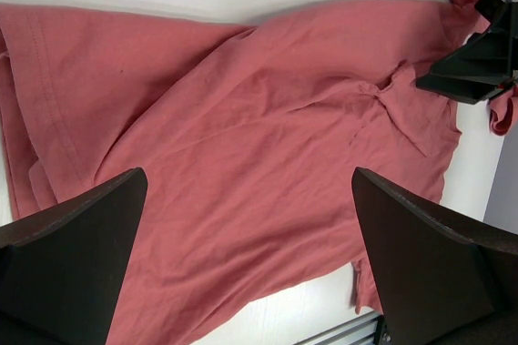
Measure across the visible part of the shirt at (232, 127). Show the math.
Real size: about 29.7 cm
Endpoints: (231, 26), (235, 313)
Apparent size = sqrt((235 - 231)^2 + (313 - 26)^2) = 287 px
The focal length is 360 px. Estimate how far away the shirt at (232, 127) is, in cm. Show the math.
Distance = focal length * real size / apparent size = 360 * 29.7 / 287 = 37.3 cm
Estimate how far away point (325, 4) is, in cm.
37.9
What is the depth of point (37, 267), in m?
0.076
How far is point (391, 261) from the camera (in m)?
0.109
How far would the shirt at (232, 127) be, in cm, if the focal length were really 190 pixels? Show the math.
Distance = focal length * real size / apparent size = 190 * 29.7 / 287 = 19.7 cm
